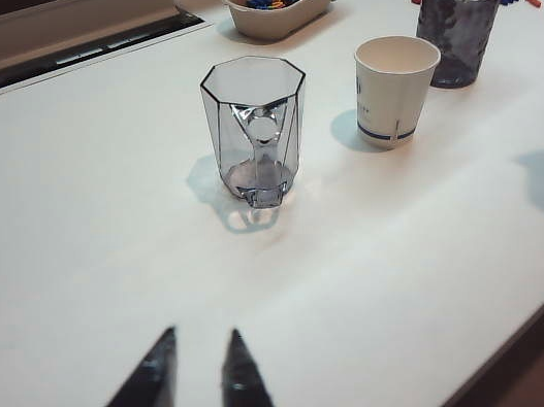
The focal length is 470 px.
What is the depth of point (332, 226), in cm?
37.1
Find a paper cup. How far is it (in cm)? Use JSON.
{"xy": [394, 93], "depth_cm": 39.6}
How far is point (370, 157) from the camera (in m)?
0.43
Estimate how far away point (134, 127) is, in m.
0.50
